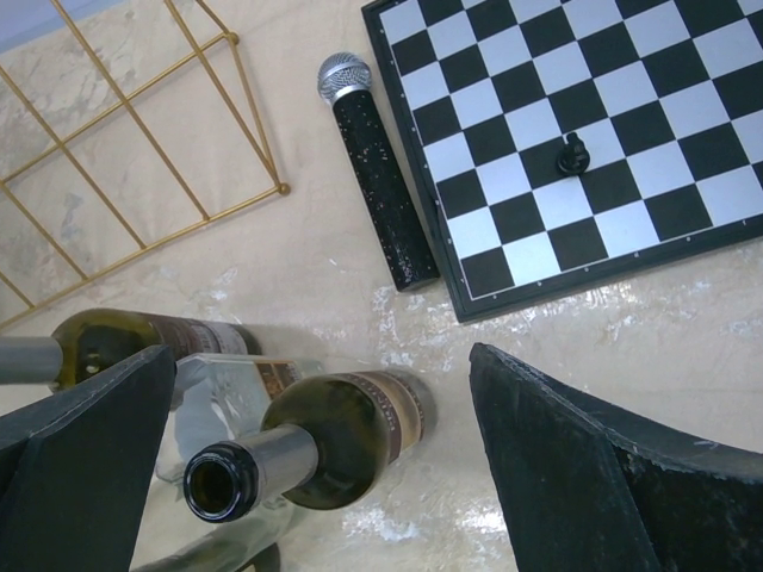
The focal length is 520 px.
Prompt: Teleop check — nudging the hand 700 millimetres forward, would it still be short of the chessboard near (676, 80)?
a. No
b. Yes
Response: a

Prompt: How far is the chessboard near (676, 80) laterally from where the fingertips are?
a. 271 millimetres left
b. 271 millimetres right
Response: b

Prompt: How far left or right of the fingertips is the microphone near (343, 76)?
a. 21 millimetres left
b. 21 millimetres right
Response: b

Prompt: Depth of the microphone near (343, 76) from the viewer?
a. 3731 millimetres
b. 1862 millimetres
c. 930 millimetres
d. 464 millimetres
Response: d

